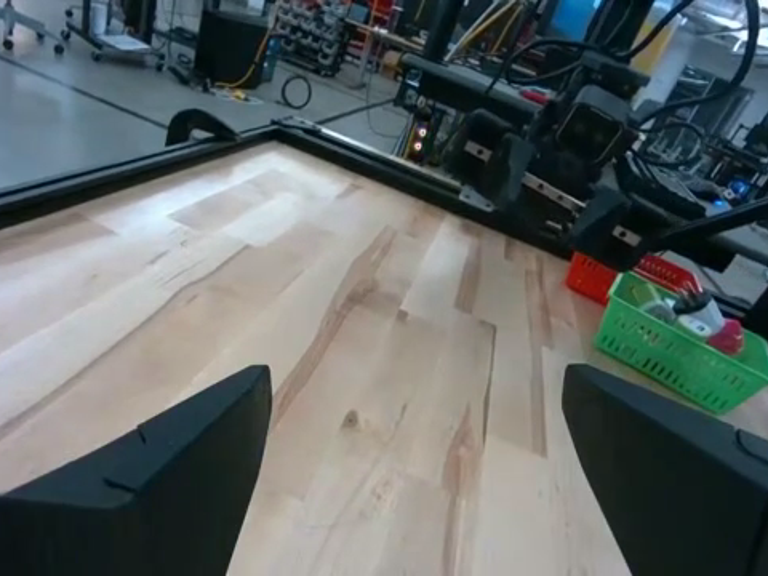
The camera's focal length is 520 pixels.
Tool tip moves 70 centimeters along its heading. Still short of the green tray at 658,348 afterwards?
No
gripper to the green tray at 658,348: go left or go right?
right
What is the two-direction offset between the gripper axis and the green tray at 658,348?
Right 25.1 centimeters; down 15.5 centimeters
